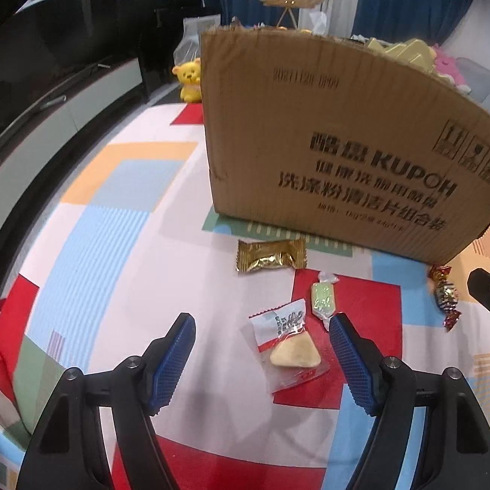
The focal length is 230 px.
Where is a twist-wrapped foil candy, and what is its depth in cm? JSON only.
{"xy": [445, 296], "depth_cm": 15.5}
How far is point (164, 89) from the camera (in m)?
1.396
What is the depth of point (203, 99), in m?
0.108
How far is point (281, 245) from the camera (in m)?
0.175
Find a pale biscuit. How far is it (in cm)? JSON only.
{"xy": [287, 345], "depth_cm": 14.0}
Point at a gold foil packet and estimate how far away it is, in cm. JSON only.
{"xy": [271, 254], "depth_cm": 17.3}
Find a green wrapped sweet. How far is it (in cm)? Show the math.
Pixel: (323, 299)
Endpoints: (310, 299), (335, 301)
Apparent size = sqrt((335 - 310)**2 + (301 - 299)**2) = 25 px
Actual size ~ 1.8 cm
Depth = focal length * actual size / apparent size = 230 * 1.8 / 25 = 16.6 cm
